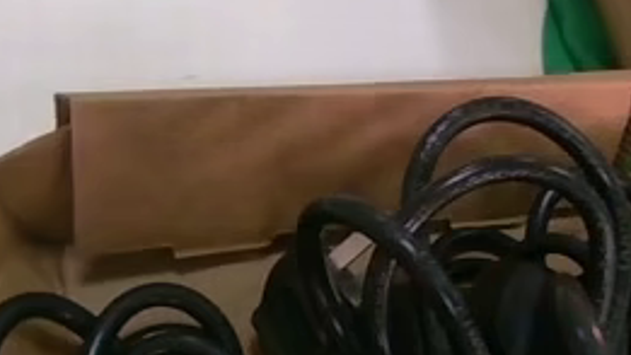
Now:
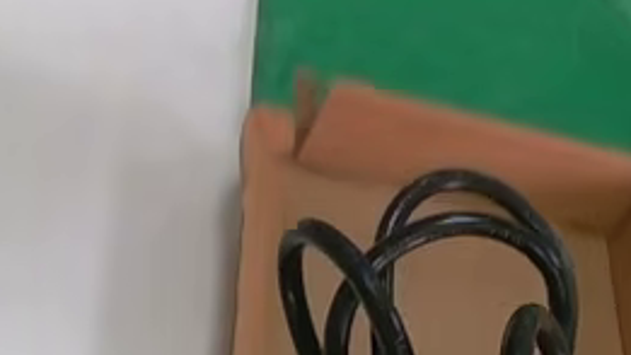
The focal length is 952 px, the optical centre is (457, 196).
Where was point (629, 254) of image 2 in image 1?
out of view
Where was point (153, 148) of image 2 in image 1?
out of view
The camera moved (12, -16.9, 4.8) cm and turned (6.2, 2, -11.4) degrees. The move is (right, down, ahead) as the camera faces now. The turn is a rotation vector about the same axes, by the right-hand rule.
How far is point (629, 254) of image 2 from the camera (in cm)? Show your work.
Same point in image 1: out of view, so can't triangulate
Estimated depth ≈ 47.9 cm
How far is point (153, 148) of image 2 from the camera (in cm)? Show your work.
Same point in image 1: out of view, so can't triangulate
Estimated depth ≈ 41.8 cm
